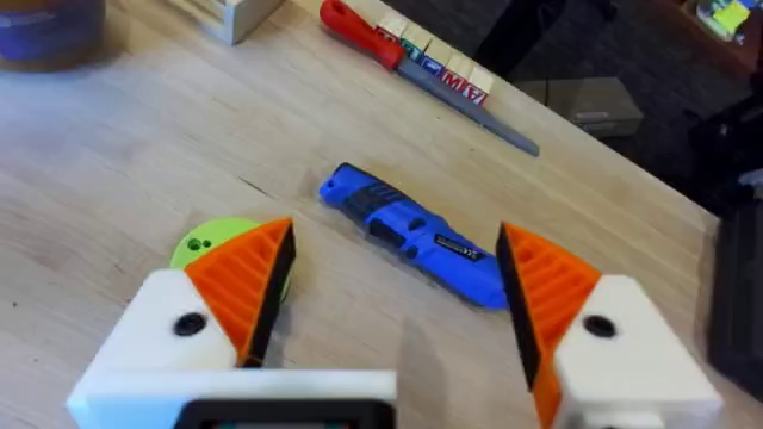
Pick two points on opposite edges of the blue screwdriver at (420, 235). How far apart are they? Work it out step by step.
Physical size ≈ 5.4 cm
Edges: (404, 261), (434, 214)
Size in the image = √((434 - 404)² + (261 - 214)²) = 56 px
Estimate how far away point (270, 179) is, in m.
0.401
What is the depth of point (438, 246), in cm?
38.3
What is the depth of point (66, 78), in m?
0.375
